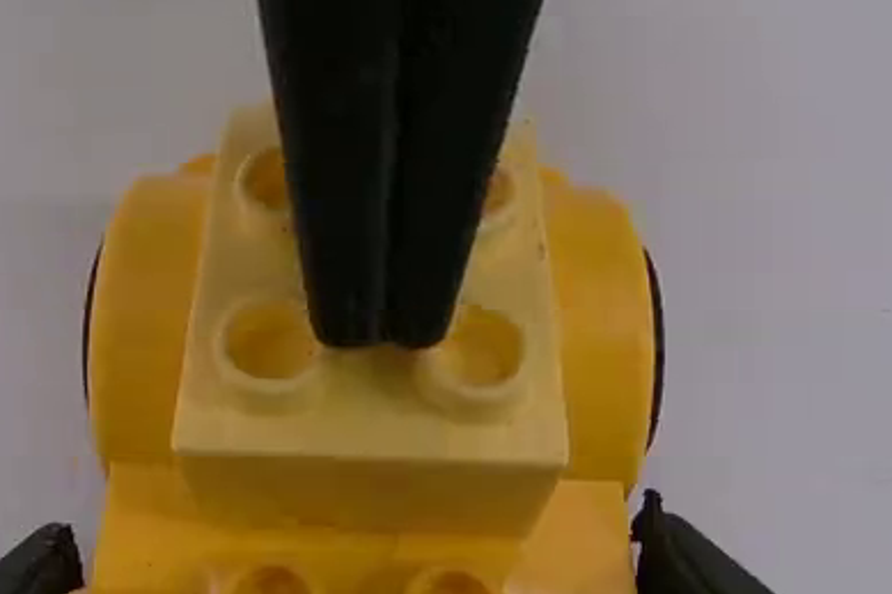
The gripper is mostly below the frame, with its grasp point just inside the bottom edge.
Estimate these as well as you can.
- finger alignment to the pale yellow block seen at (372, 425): 0 centimeters to the right, then 3 centimeters up
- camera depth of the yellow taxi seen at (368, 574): 8 centimeters
